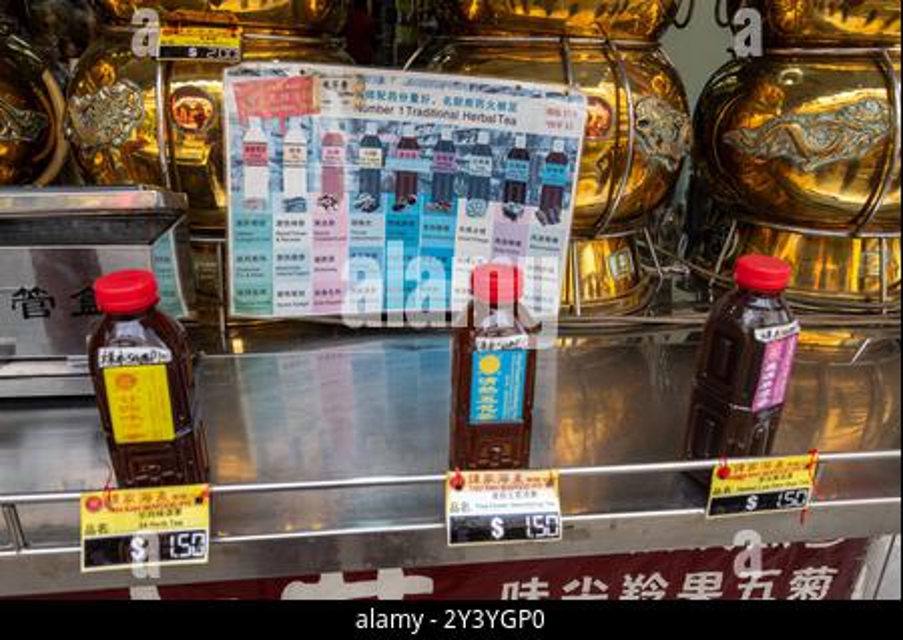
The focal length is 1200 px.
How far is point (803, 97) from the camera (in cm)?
103.8
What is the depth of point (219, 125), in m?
0.991
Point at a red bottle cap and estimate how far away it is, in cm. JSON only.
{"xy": [127, 291], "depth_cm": 76.4}
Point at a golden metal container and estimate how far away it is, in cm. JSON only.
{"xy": [185, 109], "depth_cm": 98.5}
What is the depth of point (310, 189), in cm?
100.5
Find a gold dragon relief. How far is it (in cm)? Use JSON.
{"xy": [817, 135], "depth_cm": 103.1}
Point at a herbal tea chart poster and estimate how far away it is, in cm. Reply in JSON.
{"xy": [394, 189], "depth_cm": 102.1}
